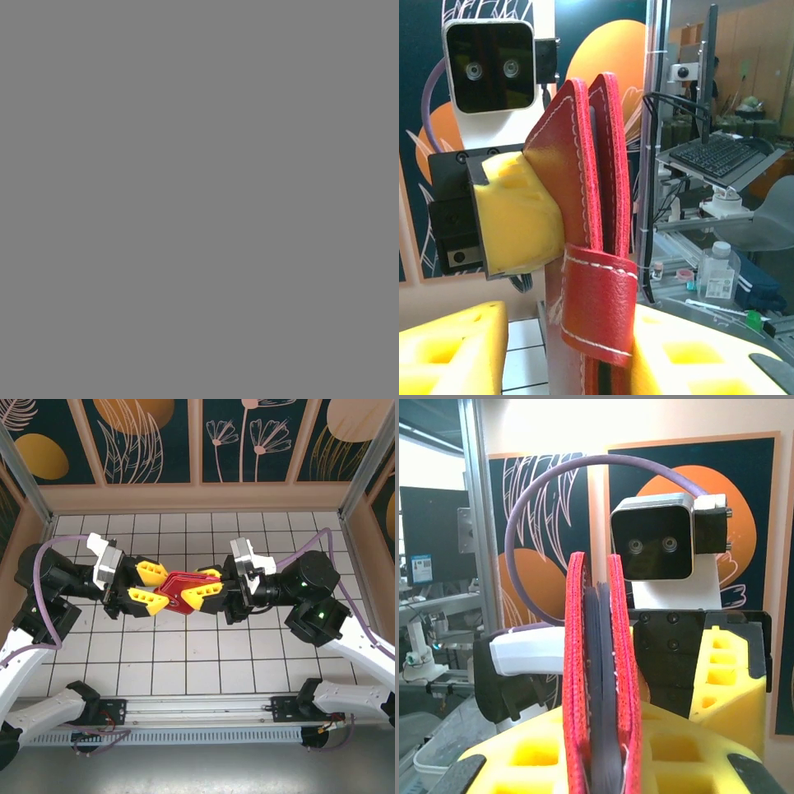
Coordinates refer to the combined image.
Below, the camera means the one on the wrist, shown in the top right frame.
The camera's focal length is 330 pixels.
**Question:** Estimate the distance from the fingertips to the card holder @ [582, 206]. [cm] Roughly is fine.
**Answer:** 3 cm

